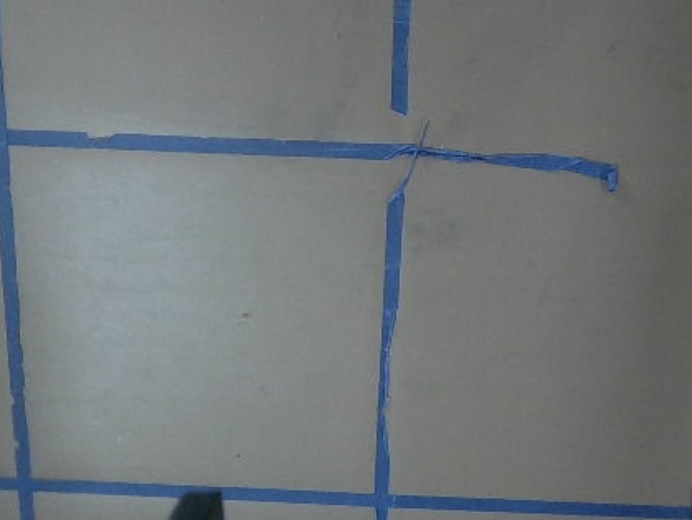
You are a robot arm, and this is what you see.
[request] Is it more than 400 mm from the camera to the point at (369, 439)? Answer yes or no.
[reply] Yes
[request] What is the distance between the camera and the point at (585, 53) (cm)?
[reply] 44.1 cm
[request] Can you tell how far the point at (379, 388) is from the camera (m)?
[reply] 0.509 m
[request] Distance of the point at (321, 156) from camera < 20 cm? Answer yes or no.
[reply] No
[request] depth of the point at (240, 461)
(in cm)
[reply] 53.1 cm
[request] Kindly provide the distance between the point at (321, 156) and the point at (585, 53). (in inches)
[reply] 6.7 in
